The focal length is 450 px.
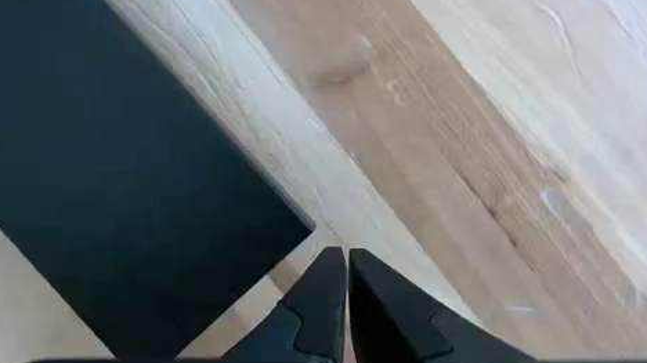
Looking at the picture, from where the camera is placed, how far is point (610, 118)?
0.135 meters

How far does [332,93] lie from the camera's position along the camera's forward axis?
0.449 feet

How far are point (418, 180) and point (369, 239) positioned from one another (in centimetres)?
2.3

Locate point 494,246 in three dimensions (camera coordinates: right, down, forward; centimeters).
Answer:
(5.2, 2.0, 13.7)

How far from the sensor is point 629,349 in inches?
5.37

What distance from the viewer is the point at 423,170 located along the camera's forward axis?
0.137 meters

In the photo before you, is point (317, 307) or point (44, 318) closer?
point (317, 307)

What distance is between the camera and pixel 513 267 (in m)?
0.137

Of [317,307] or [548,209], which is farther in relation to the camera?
[548,209]

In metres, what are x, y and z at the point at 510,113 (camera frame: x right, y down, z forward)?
(0.056, -0.020, 0.136)

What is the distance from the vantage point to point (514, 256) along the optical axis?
13.7cm

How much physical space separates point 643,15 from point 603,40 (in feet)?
0.043

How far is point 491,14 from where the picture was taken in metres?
0.135

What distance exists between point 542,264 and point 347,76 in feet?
0.269

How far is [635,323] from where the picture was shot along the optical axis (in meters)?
0.136

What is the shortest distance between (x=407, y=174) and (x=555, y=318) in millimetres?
63

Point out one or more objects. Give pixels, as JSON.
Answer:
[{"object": "duct", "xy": [86, 149]}]
